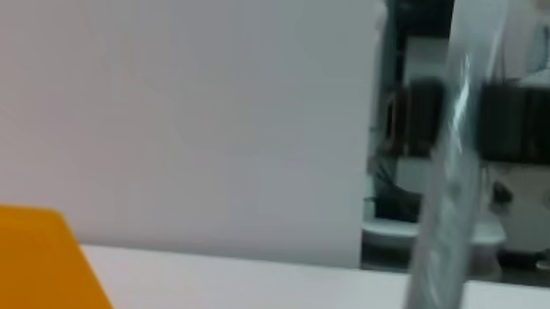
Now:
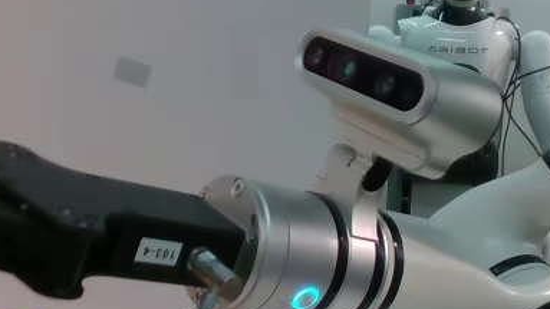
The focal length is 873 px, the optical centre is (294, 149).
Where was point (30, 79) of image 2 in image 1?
out of view
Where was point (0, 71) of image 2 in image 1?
out of view
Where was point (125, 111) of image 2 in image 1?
out of view
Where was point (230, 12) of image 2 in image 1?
out of view
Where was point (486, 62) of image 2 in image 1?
out of view
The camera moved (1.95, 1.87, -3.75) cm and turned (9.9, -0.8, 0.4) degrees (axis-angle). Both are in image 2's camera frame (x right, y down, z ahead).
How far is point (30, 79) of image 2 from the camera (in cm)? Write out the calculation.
Same point in image 1: out of view, so can't triangulate
Estimated depth: about 76.6 cm
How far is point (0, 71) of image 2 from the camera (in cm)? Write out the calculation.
Same point in image 1: out of view, so can't triangulate
Estimated depth: about 76.7 cm
